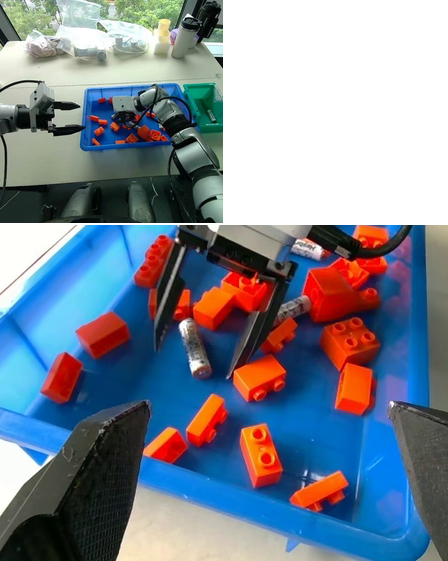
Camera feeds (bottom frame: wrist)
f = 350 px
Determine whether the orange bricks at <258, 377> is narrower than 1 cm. No
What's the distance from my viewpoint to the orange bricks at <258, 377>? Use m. About 0.218 m
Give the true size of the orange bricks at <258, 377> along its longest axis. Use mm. About 32 mm
